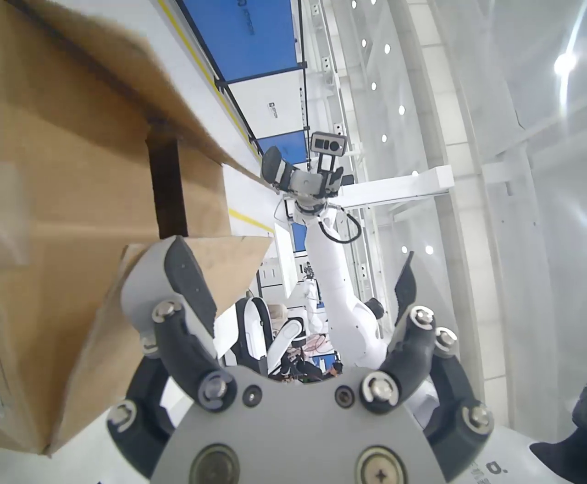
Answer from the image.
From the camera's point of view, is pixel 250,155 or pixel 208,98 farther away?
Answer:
pixel 250,155
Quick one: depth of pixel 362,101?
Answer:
812 cm
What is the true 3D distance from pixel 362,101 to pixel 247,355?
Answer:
933 cm
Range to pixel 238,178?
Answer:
325 cm
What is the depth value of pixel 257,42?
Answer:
227 cm
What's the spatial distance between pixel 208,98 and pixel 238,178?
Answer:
108 cm
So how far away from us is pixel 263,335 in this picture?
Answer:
204 cm
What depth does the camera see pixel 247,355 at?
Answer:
178 cm
